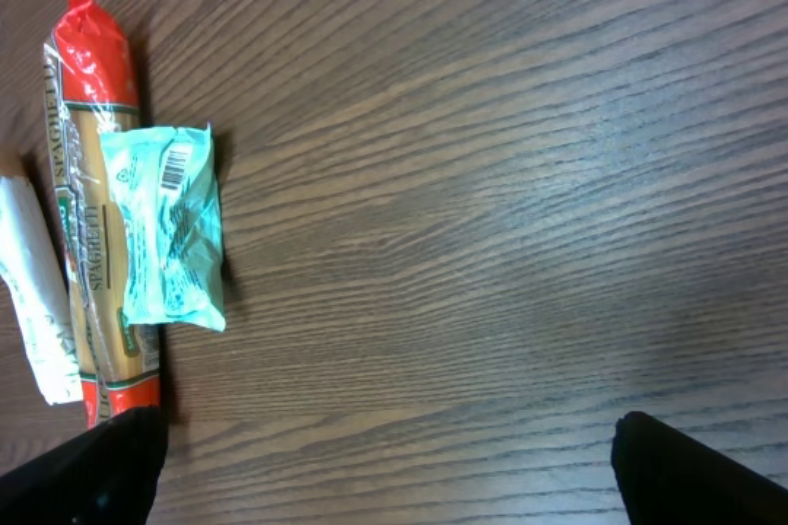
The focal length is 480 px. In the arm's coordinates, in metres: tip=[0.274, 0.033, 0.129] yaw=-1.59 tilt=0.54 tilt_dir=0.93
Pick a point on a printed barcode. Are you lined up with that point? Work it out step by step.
Printed barcode: at (178, 153)
Spot straight below the gripper: (523, 303)
Offset right in the picture ≈ -0.198 m
Offset up in the picture ≈ 0.074 m
Picture right, in the arm's axes = (cos(yaw), sin(yaw)) = (cos(-1.59), sin(-1.59)) = (-0.019, -1.000)
Picture up, in the arm's axes = (-sin(yaw), cos(yaw)) = (1.000, -0.019)
Move = offset right · picture right + offset up · picture up = -0.198 · (-0.019, -1.000) + 0.074 · (1.000, -0.019) = (0.078, 0.197) m
Goal = tip + move = (0.274, 0.033) + (0.078, 0.197) = (0.352, 0.230) m
Distance to move = √(0.078² + 0.197²) = 0.212 m
Lined up (within 0.02 m)? 0.212 ≥ 0.02, so no
